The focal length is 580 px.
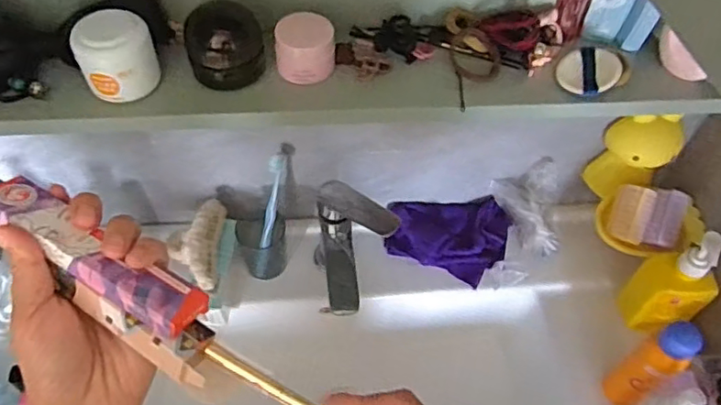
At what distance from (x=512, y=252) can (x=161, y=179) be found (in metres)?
0.470

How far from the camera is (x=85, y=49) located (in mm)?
449

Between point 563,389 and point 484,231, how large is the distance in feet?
0.721

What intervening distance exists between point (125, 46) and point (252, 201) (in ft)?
1.125

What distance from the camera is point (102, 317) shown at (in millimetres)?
310

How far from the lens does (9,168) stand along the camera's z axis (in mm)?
690

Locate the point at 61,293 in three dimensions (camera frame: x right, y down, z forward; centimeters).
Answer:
(-16.1, 4.9, 31.3)

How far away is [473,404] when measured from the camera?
803 mm

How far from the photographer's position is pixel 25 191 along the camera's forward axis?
33.0 cm

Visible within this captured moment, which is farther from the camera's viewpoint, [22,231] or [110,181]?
[110,181]

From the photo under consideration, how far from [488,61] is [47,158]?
0.533m

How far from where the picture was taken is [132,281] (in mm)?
304

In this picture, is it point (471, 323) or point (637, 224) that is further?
point (471, 323)

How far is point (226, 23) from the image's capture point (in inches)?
18.25

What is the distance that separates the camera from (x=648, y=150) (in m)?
0.693

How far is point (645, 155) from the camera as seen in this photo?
0.696m

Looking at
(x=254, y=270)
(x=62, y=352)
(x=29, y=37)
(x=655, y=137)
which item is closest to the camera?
(x=62, y=352)

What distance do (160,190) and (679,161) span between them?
2.214 ft

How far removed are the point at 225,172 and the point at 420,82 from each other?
0.325 metres

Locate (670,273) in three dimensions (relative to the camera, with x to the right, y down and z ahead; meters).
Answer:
(0.351, 0.081, 0.659)

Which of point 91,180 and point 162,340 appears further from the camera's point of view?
point 91,180

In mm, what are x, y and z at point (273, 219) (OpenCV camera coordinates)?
(-109, 21, 729)

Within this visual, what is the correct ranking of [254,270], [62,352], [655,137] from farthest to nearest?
[254,270], [655,137], [62,352]
